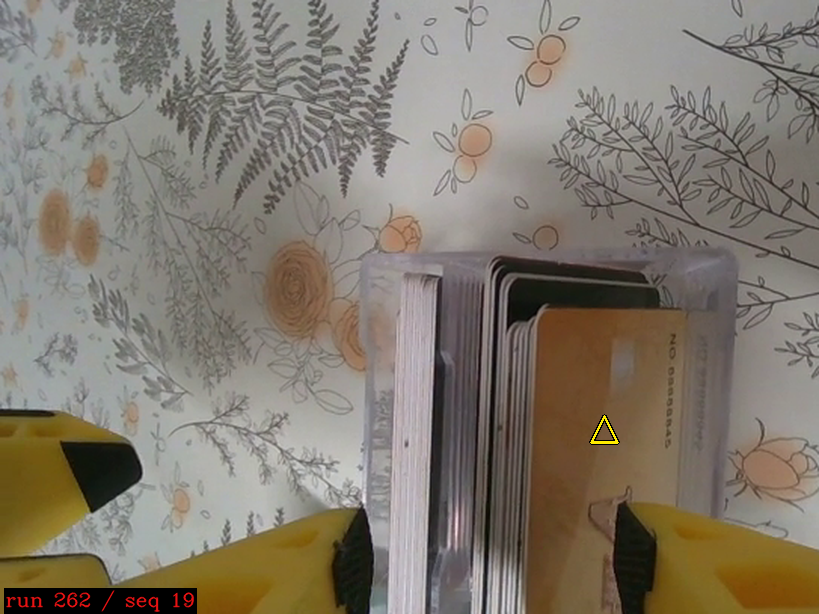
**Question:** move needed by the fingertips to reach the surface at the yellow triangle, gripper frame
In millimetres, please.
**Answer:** right by 19 millimetres; up by 9 millimetres; forward by 15 millimetres

